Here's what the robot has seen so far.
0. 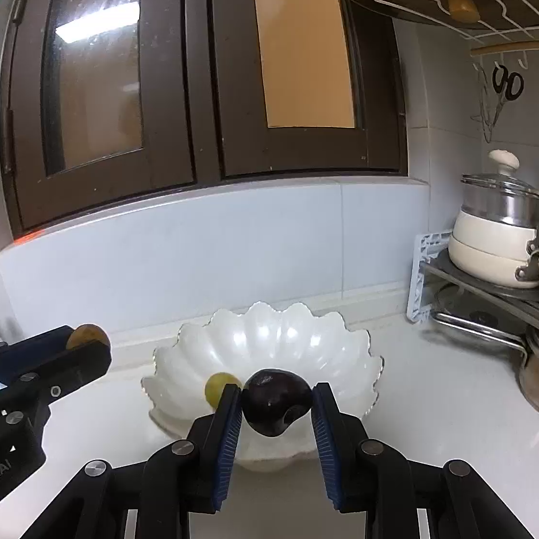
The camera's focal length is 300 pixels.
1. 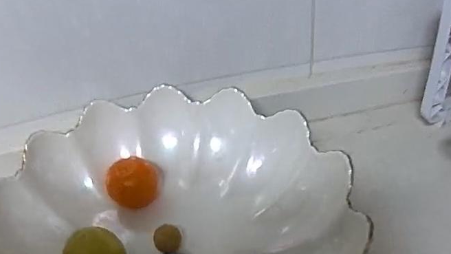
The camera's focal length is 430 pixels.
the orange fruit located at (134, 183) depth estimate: 347 millimetres
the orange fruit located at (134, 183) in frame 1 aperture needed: 48 millimetres
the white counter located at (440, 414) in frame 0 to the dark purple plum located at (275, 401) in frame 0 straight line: 310 millimetres
